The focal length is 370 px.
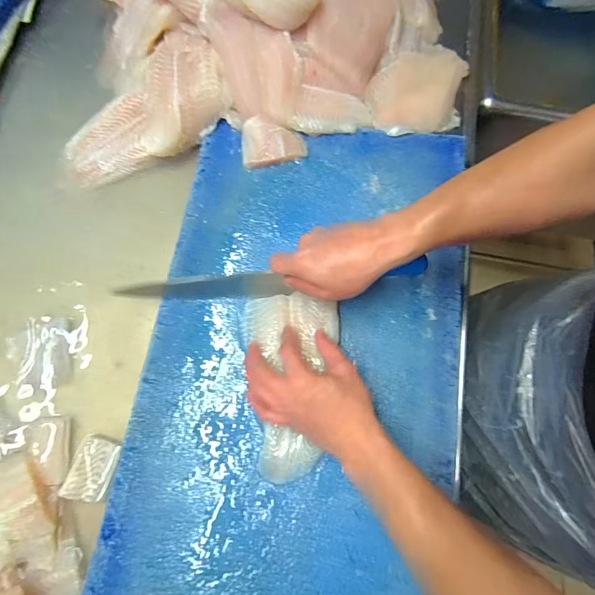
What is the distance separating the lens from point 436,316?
456 millimetres

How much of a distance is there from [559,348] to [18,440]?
1.879ft

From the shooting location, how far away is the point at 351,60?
0.560m

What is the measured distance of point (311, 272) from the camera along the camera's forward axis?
1.237 ft

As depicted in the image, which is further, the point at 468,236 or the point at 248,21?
the point at 248,21

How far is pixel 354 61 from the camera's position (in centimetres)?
56.4

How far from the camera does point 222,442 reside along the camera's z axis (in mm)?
428

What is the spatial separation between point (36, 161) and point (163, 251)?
0.797 feet

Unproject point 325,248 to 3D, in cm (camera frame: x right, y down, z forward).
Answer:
(2.8, -4.9, 37.4)

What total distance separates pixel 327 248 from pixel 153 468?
1.028ft

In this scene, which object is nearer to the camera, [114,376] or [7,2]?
[114,376]

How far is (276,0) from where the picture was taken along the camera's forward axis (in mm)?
499

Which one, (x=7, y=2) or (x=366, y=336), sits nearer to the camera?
(x=366, y=336)

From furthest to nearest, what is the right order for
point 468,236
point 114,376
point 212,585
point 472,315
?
point 472,315 > point 114,376 > point 212,585 > point 468,236

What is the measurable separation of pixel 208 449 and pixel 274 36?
55.3 cm

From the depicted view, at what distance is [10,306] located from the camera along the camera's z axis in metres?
0.479

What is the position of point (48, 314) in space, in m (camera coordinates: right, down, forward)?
(-0.322, 0.022, 0.481)

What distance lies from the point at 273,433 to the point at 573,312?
322 mm

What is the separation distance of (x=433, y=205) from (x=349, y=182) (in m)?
0.201

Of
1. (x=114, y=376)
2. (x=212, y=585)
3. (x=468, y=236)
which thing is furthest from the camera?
(x=114, y=376)

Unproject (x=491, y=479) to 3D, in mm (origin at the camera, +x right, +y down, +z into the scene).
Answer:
(220, 206, 419)

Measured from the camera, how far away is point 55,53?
615mm

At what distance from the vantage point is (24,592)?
39.1 cm
